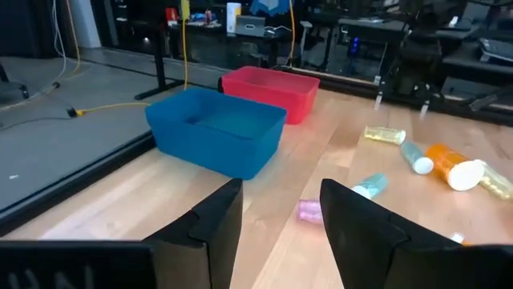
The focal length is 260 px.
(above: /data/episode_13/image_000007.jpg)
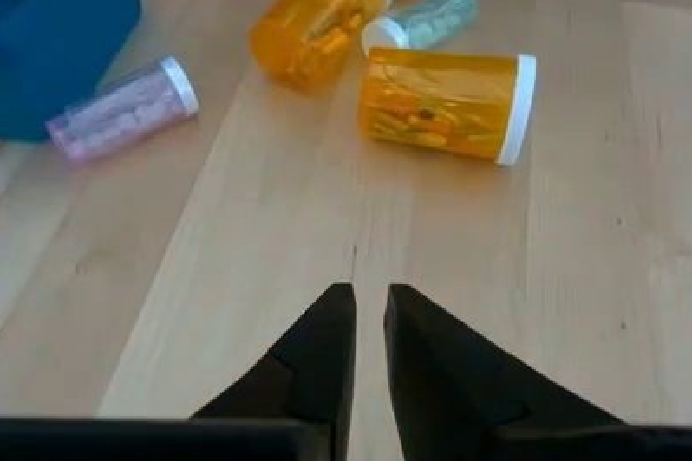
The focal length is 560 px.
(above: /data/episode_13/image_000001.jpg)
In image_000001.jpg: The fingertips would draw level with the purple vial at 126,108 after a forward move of 148 mm.
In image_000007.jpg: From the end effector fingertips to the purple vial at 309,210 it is 196 mm.
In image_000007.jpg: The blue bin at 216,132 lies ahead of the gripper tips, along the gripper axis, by 218 mm.
